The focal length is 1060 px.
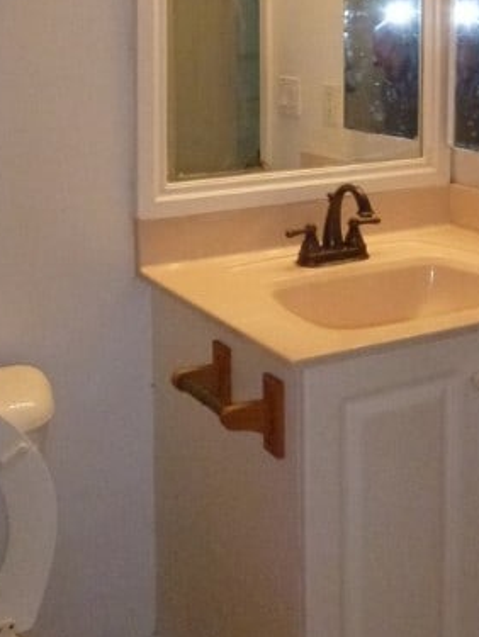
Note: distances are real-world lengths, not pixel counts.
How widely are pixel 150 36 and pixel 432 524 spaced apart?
966 millimetres

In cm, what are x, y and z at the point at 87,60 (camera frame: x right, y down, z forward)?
(-27, -46, 184)

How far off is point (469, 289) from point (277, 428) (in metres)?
0.61

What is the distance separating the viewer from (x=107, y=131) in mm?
1891

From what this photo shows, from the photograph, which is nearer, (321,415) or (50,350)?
(321,415)

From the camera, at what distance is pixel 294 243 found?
212 centimetres

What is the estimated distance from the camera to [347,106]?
7.19 feet

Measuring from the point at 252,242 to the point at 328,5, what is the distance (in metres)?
0.52

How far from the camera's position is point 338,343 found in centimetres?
156

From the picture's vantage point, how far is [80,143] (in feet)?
6.14

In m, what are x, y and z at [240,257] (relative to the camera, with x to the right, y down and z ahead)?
(0.00, -0.12, 2.05)

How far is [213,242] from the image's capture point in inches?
79.7

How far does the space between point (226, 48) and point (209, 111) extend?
128mm

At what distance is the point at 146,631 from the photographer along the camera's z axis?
2.16 m

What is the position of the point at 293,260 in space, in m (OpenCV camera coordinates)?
(0.10, -0.11, 2.06)

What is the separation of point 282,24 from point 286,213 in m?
0.38

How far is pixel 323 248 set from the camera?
80.1 inches

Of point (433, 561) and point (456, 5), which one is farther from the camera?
point (456, 5)

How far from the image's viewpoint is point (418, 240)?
221 cm

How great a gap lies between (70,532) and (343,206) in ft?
2.77

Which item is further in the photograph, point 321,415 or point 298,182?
point 298,182
